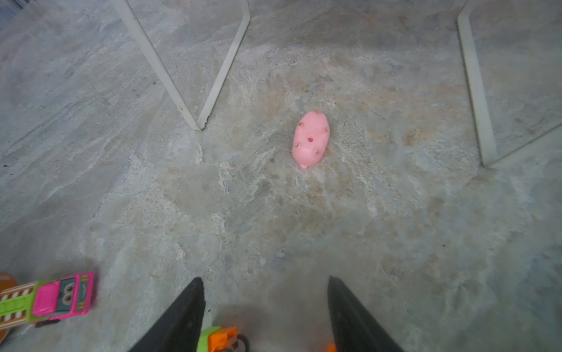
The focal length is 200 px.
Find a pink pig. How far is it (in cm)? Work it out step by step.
Location: (313, 128)
Opposite edges: (294, 135), (326, 145)
Span in the image = √((326 − 294)² + (145 − 135)²) = 34 px
Actual span ≈ 2.9 cm
Depth = focal length × actual span / span in the image = 200 × 2.9 / 34 = 17.1 cm
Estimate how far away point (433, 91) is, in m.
0.210
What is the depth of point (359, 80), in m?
0.228
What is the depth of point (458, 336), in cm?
13.0
